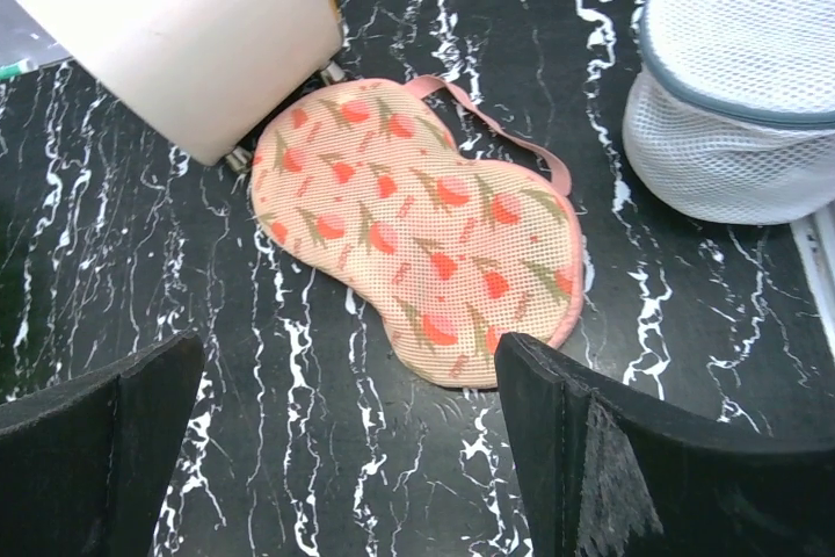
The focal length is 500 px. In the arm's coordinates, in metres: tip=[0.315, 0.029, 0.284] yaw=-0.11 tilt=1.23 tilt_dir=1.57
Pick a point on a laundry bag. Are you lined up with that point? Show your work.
Laundry bag: at (745, 116)
Spot straight below the gripper: (457, 412)
Error right in the image ≈ 0.184 m
Error up in the image ≈ 0.141 m
Image right, in the arm's axes = (cos(yaw), sin(yaw)) = (cos(-0.11), sin(-0.11)) = (0.994, -0.110)
Image up, in the arm's axes = (-sin(yaw), cos(yaw)) = (0.110, 0.994)
Move = error right × image right + error up × image up = 0.184 × (0.994, -0.110) + 0.141 × (0.110, 0.994) = (0.198, 0.120) m
New position = tip + move = (0.315, 0.029) + (0.198, 0.120) = (0.513, 0.149) m
Distance to move = √(0.198² + 0.120²) = 0.232 m
Lined up (within 0.02 m)? 0.232 ≥ 0.02, so no
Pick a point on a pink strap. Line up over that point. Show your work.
Pink strap: at (423, 86)
Spot straight below the gripper: (457, 412)
Error right in the image ≈ -0.010 m
Error up in the image ≈ 0.305 m
Image right, in the arm's axes = (cos(yaw), sin(yaw)) = (cos(-0.11), sin(-0.11)) = (0.994, -0.110)
Image up, in the arm's axes = (-sin(yaw), cos(yaw)) = (0.110, 0.994)
Move = error right × image right + error up × image up = -0.010 × (0.994, -0.110) + 0.305 × (0.110, 0.994) = (0.024, 0.304) m
New position = tip + move = (0.315, 0.029) + (0.024, 0.304) = (0.339, 0.333) m
Distance to move = √(0.024² + 0.304²) = 0.305 m
Lined up to begin with (within 0.02 m)? 0.305 ≥ 0.02, so no
